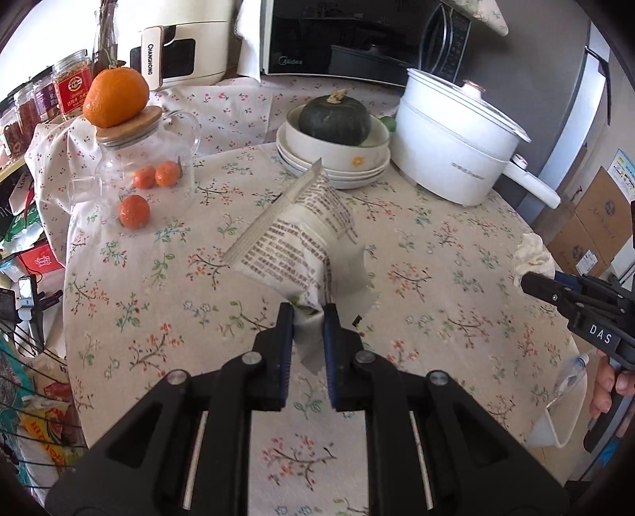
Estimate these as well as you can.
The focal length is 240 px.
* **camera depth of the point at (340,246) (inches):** 5
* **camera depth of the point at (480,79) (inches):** 17
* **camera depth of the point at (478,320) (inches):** 9
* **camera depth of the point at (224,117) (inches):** 14
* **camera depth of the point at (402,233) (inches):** 12
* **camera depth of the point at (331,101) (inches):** 11
